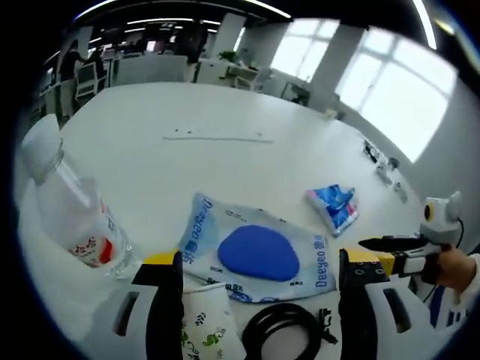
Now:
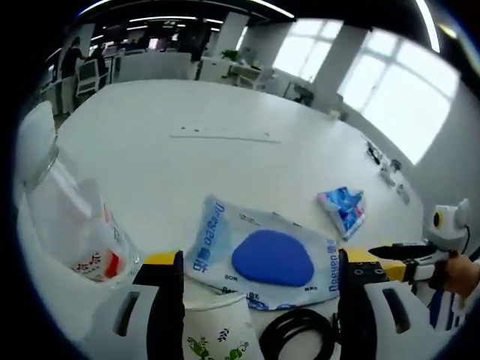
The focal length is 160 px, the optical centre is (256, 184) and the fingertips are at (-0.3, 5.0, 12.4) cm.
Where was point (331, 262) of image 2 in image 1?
[318, 258]
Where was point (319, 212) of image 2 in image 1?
[308, 209]
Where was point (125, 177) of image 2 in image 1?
[121, 177]
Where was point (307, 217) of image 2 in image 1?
[295, 214]
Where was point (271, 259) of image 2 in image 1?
[255, 253]
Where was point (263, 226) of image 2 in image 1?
[249, 222]
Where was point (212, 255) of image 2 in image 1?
[199, 248]
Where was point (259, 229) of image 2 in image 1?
[244, 224]
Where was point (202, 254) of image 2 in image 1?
[189, 247]
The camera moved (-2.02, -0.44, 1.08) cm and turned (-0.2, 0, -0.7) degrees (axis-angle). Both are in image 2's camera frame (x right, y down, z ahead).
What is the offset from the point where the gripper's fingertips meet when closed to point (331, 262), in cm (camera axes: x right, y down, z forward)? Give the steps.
In image 1: (318, 258)
Lens distortion: too large to triangulate
Estimated depth ≈ 19.7 cm
Right of the camera ≈ 11.2 cm
Down from the camera ≈ 11.6 cm
Offset = (right, down, depth) - fingertips = (11.2, 11.6, 19.7) - (-0.3, 5.0, 12.4) = (11.5, 6.6, 7.3) cm
Would closing now pinch that exact spot? no
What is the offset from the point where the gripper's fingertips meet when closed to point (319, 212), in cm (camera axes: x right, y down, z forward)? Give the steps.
In image 1: (308, 209)
Lens distortion: too large to triangulate
Estimated depth ≈ 28.8 cm
Right of the camera ≈ 12.1 cm
Down from the camera ≈ 5.4 cm
Offset = (right, down, depth) - fingertips = (12.1, 5.4, 28.8) - (-0.3, 5.0, 12.4) = (12.4, 0.4, 16.4) cm
Would closing now pinch that exact spot? no
